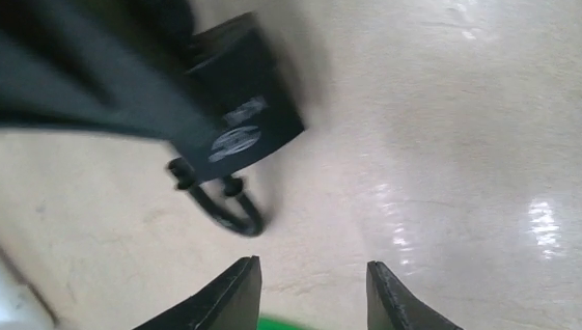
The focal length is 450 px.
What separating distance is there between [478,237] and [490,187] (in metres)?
0.023

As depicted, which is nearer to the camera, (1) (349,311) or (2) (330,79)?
(2) (330,79)

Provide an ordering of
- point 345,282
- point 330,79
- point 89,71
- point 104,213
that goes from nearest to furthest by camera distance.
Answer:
point 89,71 < point 330,79 < point 345,282 < point 104,213

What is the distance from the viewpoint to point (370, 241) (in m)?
0.207

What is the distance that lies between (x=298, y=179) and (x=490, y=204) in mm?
89

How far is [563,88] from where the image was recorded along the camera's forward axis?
0.492 feet

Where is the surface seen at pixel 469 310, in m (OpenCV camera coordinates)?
(0.082, 0.067, 0.193)

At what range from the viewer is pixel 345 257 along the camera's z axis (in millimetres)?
217

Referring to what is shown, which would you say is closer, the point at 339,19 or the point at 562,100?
the point at 562,100

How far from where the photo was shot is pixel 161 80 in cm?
14.9

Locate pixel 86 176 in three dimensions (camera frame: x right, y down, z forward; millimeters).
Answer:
(-128, 8, 294)

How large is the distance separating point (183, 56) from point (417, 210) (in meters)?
0.113

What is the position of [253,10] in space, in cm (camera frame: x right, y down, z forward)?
(-1.5, -6.6, 20.1)

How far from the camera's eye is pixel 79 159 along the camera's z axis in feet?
0.957

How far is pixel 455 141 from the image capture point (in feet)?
0.571

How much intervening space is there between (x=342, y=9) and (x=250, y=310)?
12.1 centimetres

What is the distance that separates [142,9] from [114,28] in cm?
2.9

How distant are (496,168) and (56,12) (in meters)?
0.155

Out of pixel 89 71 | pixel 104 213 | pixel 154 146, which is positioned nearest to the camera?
pixel 89 71

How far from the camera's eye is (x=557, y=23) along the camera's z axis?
0.478 ft

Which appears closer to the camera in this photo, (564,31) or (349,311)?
(564,31)

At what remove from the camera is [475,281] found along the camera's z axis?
187 mm

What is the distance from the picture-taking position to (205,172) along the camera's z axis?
18.8 centimetres
